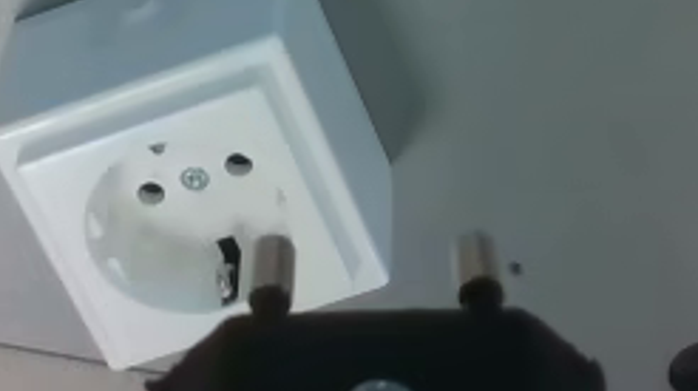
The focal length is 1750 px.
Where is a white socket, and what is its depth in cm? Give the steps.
Pixel: (180, 120)
Endpoints: (25, 213), (358, 98)
Size in the image = √((358 − 25)² + (213 − 98)²) = 352 px
Real size ≈ 7.0 cm
Depth = focal length × real size / size in the image = 1750 × 7.0 / 352 = 34.8 cm
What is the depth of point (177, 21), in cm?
33.4
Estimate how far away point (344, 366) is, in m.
0.119
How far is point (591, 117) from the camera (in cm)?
37.3
